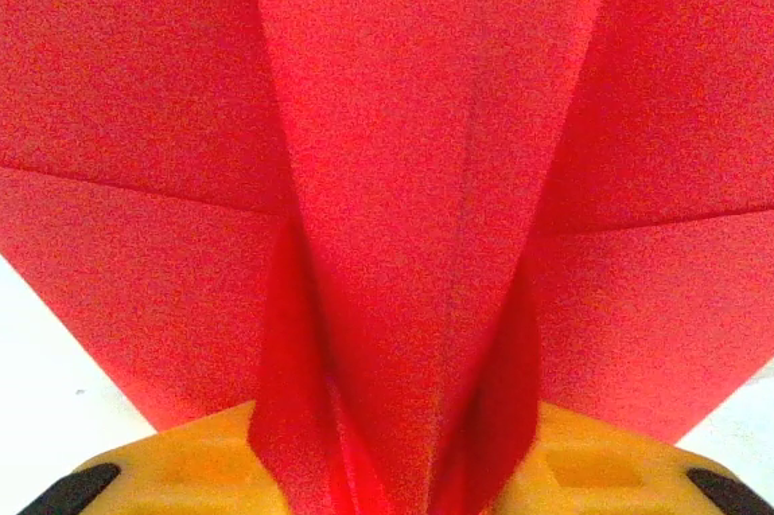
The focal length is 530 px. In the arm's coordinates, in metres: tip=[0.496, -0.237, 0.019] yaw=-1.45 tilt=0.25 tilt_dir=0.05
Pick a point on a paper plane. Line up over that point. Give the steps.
Paper plane: pixel (420, 162)
Spot straight below the gripper: (402, 412)
Gap right in the picture ≈ 0.002 m
Gap up in the picture ≈ 0.046 m
Picture right, in the arm's axes = (cos(yaw), sin(yaw)) = (cos(-1.45), sin(-1.45)) = (0.121, -0.993)
Picture up, in the arm's axes = (-sin(yaw), cos(yaw)) = (0.993, 0.121)
Move = gap right · picture right + gap up · picture up = 0.002 · (0.121, -0.993) + 0.046 · (0.993, 0.121) = (0.046, 0.004) m
New position = tip + move = (0.496, -0.237) + (0.046, 0.004) = (0.542, -0.233) m
Length of the move = √(0.046² + 0.004²) = 0.046 m
Lined up already (within 0.02 m)? 0.046 ≥ 0.02, so no
